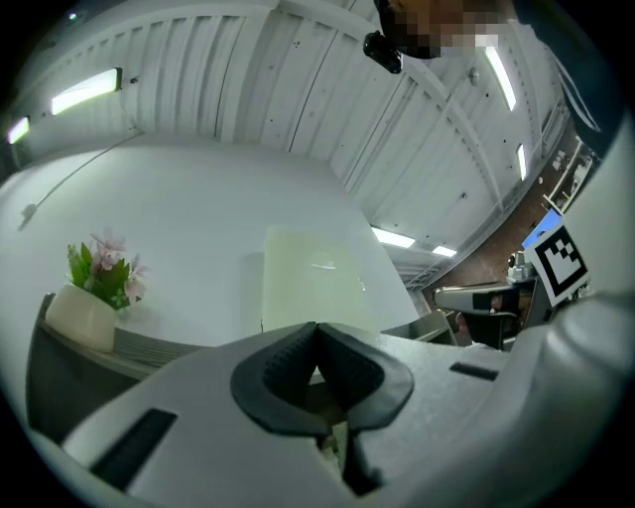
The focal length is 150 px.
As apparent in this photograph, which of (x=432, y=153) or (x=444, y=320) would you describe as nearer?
(x=444, y=320)

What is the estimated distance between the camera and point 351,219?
776mm

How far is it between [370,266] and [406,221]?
2.373 meters

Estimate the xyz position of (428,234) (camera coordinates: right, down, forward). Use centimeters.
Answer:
(234.0, -37.4, 276.0)

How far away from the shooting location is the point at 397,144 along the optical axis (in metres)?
1.451

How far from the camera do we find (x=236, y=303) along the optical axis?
0.957 ft

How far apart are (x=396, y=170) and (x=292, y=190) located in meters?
1.695

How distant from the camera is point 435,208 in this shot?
225.4cm

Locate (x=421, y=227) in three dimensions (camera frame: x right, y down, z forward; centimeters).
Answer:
(201.0, -47.9, 256.9)

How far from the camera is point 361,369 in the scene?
0.209 ft

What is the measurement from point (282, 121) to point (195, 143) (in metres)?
0.771

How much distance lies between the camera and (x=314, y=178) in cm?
102.3

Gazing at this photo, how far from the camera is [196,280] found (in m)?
0.284

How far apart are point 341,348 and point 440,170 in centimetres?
274.3

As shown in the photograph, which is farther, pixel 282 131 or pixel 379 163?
pixel 379 163

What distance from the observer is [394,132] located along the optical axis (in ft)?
4.394

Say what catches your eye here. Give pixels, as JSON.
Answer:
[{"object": "board", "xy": [308, 282]}]

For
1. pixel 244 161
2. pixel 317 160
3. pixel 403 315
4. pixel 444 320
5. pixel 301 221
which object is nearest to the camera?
pixel 444 320
